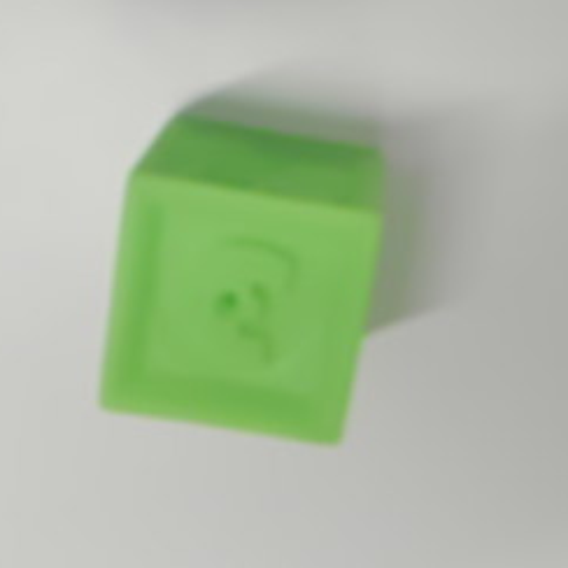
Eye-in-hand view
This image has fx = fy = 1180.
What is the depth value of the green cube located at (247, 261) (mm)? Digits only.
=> 250
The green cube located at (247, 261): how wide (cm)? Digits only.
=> 5.3
